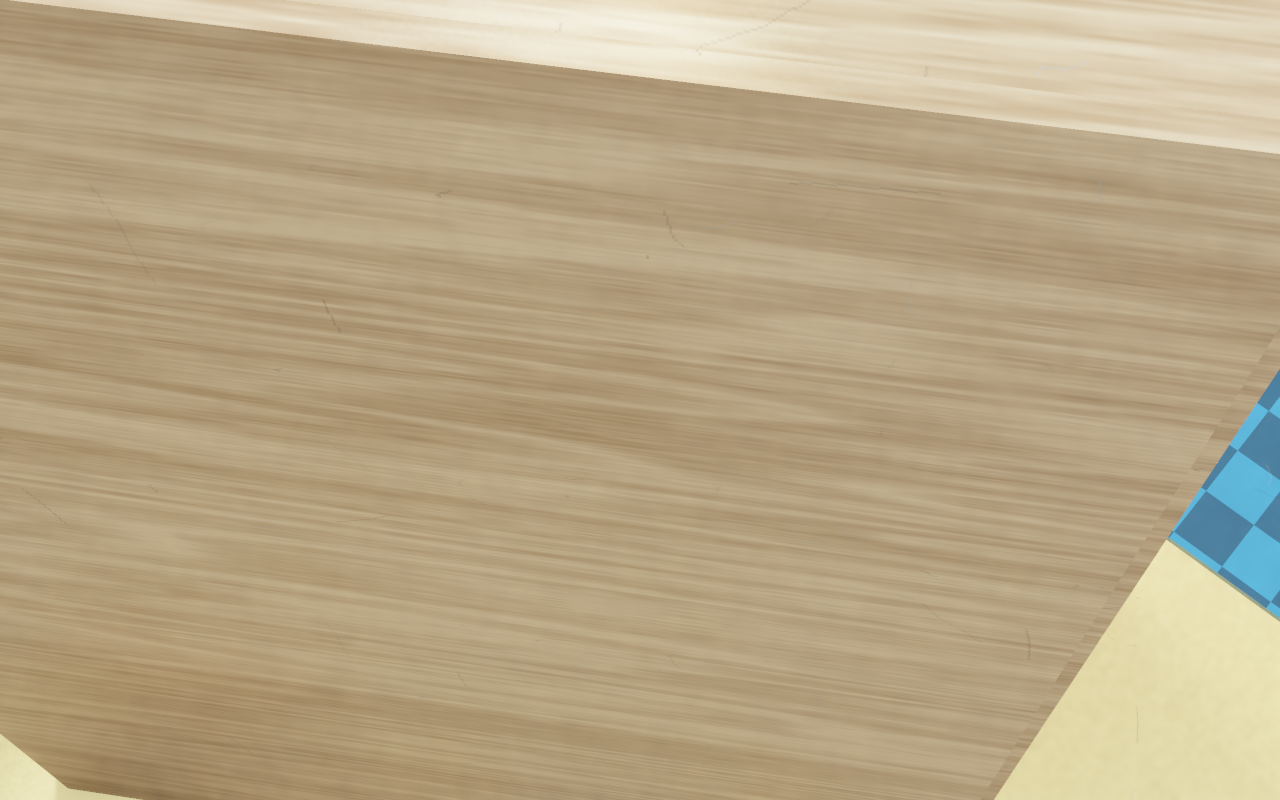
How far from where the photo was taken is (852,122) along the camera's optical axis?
0.205 m

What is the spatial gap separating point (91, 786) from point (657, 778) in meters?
0.215

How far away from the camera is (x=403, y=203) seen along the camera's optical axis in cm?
23.6

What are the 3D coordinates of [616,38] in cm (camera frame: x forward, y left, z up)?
(20.5, 0.2, 3.7)

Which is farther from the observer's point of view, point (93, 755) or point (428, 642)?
point (93, 755)

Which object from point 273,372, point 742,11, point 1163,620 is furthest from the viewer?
point 1163,620

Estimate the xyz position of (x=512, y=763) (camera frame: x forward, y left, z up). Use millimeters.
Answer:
(498, 32, -90)

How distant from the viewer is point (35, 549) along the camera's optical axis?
0.391m

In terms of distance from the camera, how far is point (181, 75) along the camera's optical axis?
21.7cm

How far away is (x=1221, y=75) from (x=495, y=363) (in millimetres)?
110

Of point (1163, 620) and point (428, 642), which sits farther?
point (1163, 620)

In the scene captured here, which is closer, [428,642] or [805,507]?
[805,507]

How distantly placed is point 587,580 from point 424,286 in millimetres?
112

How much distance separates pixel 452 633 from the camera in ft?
1.312

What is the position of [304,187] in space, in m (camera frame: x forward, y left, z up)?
(0.236, 0.039, 0.025)

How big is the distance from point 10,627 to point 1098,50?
32.1 centimetres

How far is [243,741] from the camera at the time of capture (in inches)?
20.58

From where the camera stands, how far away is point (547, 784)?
1.687ft

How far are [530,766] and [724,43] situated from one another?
32.2cm

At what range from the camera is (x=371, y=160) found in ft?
0.747

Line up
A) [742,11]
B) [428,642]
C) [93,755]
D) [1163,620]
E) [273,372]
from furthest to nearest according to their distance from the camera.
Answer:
1. [1163,620]
2. [93,755]
3. [428,642]
4. [273,372]
5. [742,11]

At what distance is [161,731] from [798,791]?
0.558 feet

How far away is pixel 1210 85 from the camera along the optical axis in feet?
0.662
